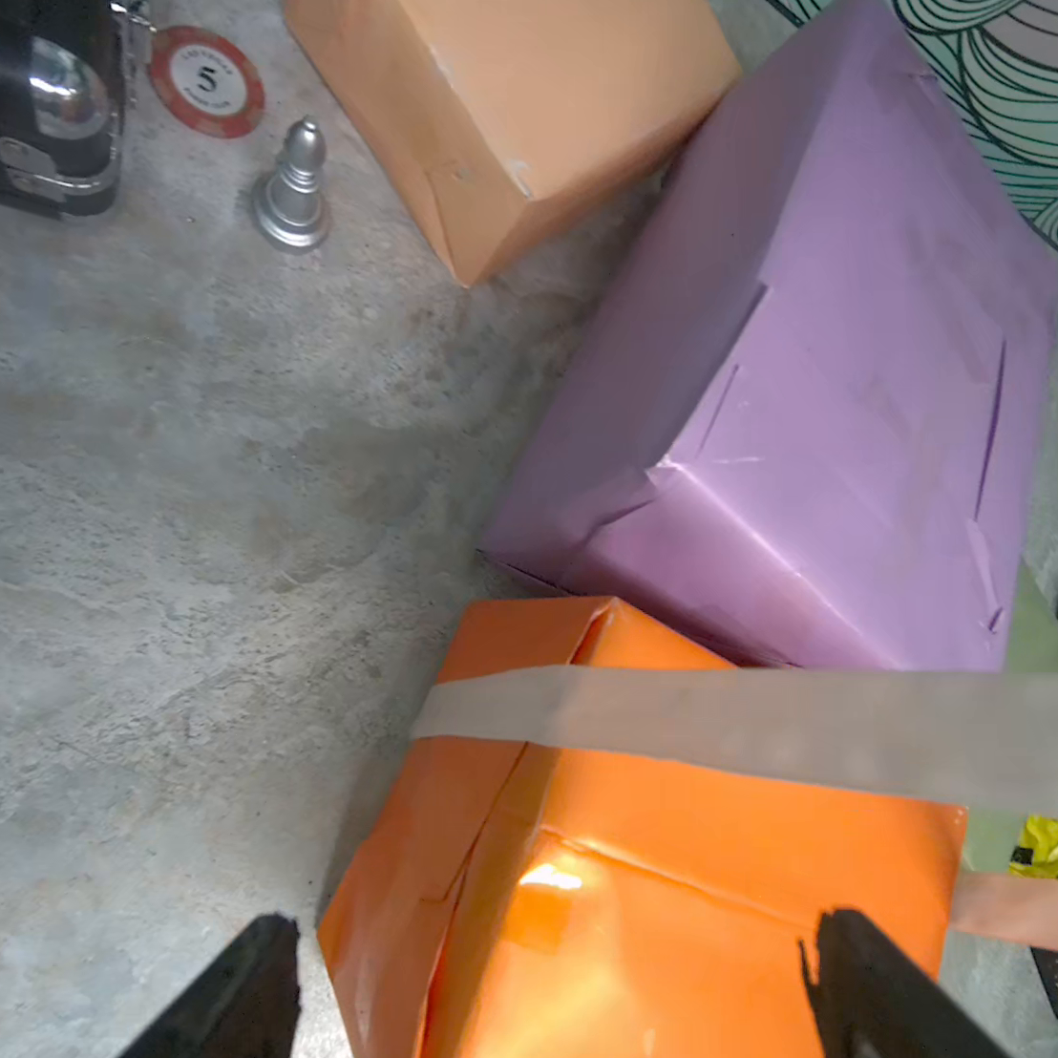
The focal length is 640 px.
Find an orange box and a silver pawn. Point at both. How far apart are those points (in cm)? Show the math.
Orange box: at (578, 905), depth ≈ 16.0 cm
Silver pawn: at (285, 201), depth ≈ 23.5 cm
Offset across the image ≈ 22.9 cm
Depth offset = 23.5 - 16.0 = 7.5 cm
Straight-line distance = sqrt(offset across the image^2 + depth offset^2) = sqrt(22.9^2 + 7.5^2) = 24.1 cm
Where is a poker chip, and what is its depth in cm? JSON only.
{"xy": [208, 86], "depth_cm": 24.6}
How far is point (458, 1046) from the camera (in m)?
0.14
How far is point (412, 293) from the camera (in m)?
0.28
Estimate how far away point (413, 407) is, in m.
0.27
